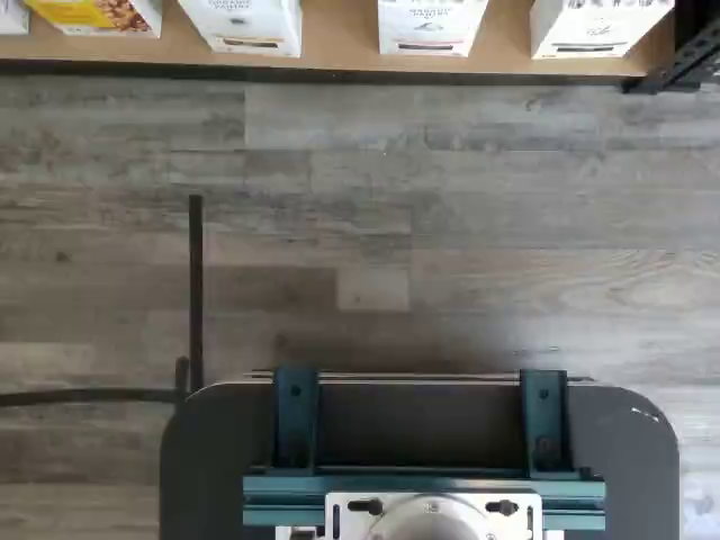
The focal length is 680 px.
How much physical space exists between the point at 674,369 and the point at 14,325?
96.3cm

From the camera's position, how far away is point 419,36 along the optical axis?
0.84 metres

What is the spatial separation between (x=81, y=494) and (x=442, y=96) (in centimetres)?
78.6

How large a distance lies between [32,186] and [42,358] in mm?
253

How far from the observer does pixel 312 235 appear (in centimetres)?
99.3

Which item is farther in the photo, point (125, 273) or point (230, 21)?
point (125, 273)

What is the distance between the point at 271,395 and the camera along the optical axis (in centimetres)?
65.5

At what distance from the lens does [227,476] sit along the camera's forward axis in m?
0.66

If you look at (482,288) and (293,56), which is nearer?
(293,56)

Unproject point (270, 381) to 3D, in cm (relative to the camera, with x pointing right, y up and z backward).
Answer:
(-9.7, -9.7, -66.1)

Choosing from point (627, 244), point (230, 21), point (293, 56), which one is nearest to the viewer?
point (230, 21)

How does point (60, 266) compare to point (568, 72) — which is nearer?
point (568, 72)

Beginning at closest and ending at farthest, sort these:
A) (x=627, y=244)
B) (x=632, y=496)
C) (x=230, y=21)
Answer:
1. (x=632, y=496)
2. (x=230, y=21)
3. (x=627, y=244)

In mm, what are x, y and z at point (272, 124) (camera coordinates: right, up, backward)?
(-142, 232, -998)

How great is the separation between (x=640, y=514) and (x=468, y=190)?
1.638ft

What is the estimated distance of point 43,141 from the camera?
1006 millimetres

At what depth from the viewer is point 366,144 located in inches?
39.11

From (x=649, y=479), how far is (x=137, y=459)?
2.295 ft

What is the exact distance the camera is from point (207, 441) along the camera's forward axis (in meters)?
0.67

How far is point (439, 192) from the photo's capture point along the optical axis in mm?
989

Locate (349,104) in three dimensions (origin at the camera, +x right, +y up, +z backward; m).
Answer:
(-0.030, 0.261, -0.996)

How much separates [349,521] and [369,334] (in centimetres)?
41.9

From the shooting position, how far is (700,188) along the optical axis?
0.98m
